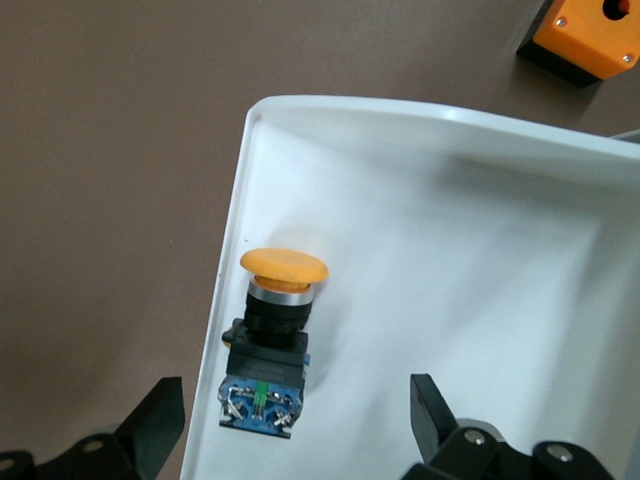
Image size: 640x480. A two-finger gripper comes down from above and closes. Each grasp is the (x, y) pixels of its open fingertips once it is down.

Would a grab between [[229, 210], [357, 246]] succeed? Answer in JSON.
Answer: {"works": false, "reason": "slips"}

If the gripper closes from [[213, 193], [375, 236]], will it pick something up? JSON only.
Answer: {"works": false, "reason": "misses"}

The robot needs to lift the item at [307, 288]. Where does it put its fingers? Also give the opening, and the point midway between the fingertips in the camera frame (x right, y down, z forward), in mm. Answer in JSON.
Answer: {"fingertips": [[209, 314], [335, 341]], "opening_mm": 61, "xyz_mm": [-24, 41, 183]}

